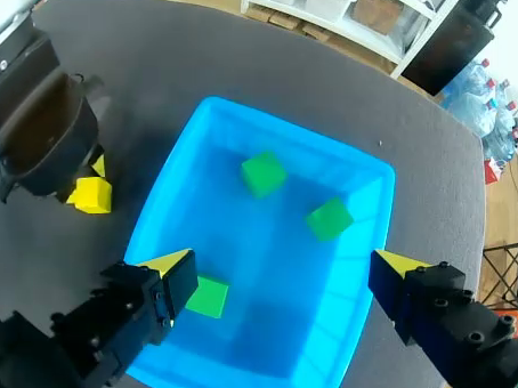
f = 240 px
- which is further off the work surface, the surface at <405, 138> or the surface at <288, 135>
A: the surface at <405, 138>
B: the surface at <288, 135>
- B
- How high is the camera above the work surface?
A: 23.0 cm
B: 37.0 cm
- A
